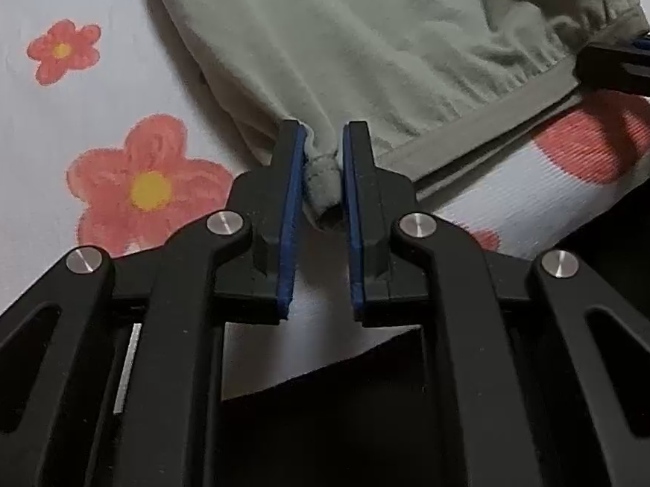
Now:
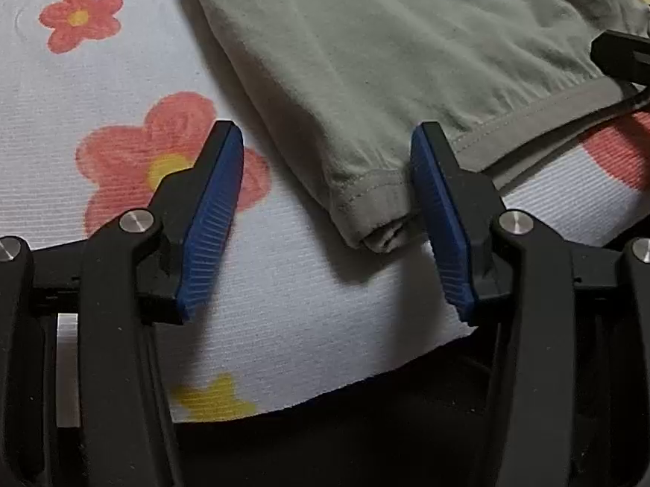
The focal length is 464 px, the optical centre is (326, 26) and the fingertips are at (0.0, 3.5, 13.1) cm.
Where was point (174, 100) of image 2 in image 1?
[149, 123]
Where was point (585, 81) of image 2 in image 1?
[534, 77]
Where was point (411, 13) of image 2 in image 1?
[367, 25]
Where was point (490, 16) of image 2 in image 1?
[445, 23]
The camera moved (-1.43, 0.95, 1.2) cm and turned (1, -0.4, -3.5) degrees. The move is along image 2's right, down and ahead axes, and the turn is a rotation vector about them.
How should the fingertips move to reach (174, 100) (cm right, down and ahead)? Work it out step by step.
In image 1: (149, 123)
Lens distortion: too large to triangulate
Depth by eye ≈ 13.6 cm
Right of the camera ≈ -4.7 cm
Down from the camera ≈ 2.3 cm
From the fingertips = (right, down, depth) - fingertips = (-4.7, 2.3, 13.6) - (0.0, 3.5, 13.1) = (-4.7, -1.2, 0.5) cm
Between the fingers? maybe
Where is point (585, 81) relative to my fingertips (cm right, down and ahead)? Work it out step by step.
In image 1: (534, 77)
Lens distortion: too large to triangulate
Depth by eye ≈ 15.0 cm
Right of the camera ≈ 9.5 cm
Down from the camera ≈ 2.0 cm
From the fingertips = (right, down, depth) - fingertips = (9.5, 2.0, 15.0) - (0.0, 3.5, 13.1) = (9.5, -1.5, 1.9) cm
Between the fingers? no
